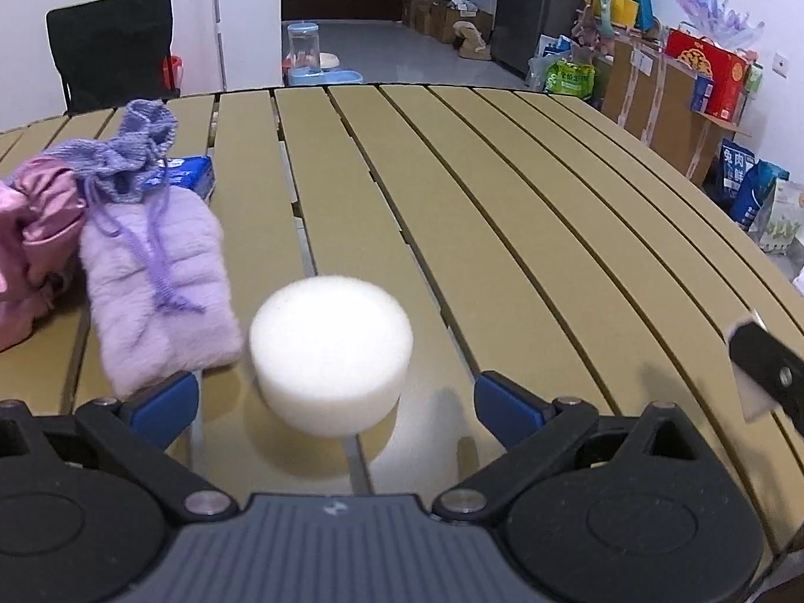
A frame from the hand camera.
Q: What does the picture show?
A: A gripper reaches toward a white round foam piece on a slatted tan table, with fabric items to the left and household clutter in the background.
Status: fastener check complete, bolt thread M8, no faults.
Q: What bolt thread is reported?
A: M8
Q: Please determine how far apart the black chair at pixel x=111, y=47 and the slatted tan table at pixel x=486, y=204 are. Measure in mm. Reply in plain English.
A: Straight-line distance, the black chair at pixel x=111, y=47 to the slatted tan table at pixel x=486, y=204: 1110 millimetres.
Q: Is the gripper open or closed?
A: Open
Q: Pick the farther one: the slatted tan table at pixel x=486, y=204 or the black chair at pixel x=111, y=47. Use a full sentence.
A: Between the slatted tan table at pixel x=486, y=204 and the black chair at pixel x=111, y=47, the one lying at greater depth is the black chair.
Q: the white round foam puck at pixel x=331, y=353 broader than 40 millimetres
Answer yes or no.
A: yes
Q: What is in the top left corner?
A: A black chair
